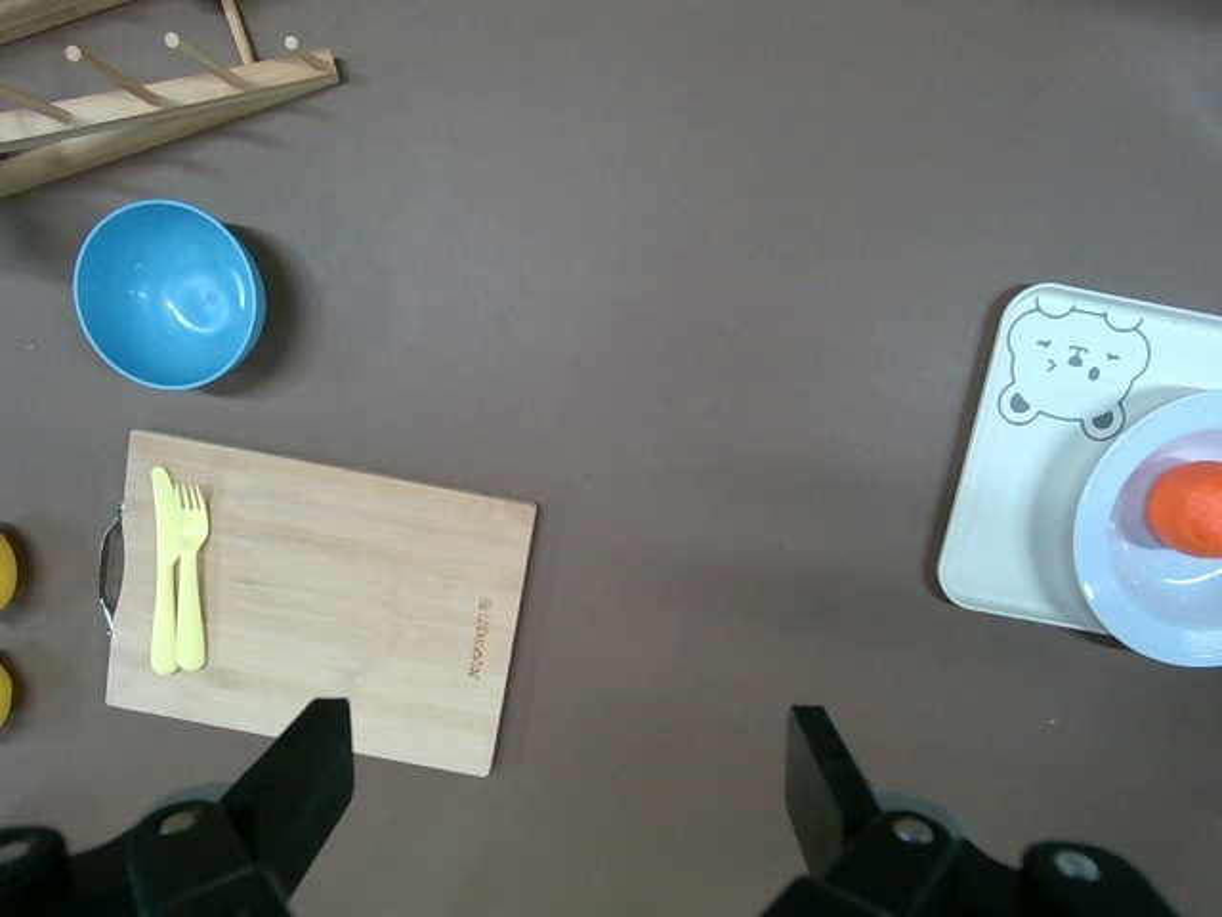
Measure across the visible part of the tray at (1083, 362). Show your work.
True size ≈ 26.6 cm
Opposite edges: (1041, 622), (1124, 298)
Size in pixels = √((1124 - 1041)² + (622 - 298)²) = 334 px
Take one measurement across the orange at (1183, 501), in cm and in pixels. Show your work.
True size ≈ 6.7 cm
Opposite edges: (1183, 465), (1183, 553)
Size in pixels = 553 - 465 = 88 px
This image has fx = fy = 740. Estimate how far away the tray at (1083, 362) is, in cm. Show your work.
Depth = focal length · true size / size in pixels = 740 · 26.6 / 334 = 58.9 cm
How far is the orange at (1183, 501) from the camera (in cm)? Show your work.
Depth = focal length · true size / size in pixels = 740 · 6.7 / 88 = 56.3 cm
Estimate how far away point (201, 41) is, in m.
0.557
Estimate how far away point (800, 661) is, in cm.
61.7
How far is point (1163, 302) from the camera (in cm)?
57.8
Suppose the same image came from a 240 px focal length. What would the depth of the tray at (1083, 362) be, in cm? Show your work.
Depth = focal length · true size / size in pixels = 240 · 26.6 / 334 = 19.1 cm
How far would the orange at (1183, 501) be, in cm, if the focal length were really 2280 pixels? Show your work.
Depth = focal length · true size / size in pixels = 2280 · 6.7 / 88 = 173.6 cm
